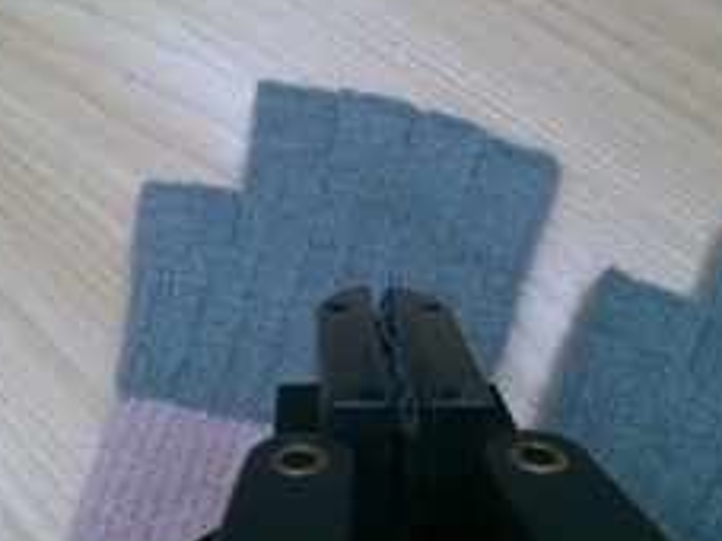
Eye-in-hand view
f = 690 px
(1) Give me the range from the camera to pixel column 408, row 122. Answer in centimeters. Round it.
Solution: Approx. 22 centimeters.
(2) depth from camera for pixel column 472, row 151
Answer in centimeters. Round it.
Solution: Approx. 21 centimeters.
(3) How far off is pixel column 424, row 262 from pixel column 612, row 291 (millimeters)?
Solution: Approx. 53 millimeters.
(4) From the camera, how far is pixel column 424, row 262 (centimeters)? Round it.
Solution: Approx. 20 centimeters.
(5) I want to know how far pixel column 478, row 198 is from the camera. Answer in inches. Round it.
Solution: Approx. 8 inches.
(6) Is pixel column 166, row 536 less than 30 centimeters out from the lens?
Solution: Yes.
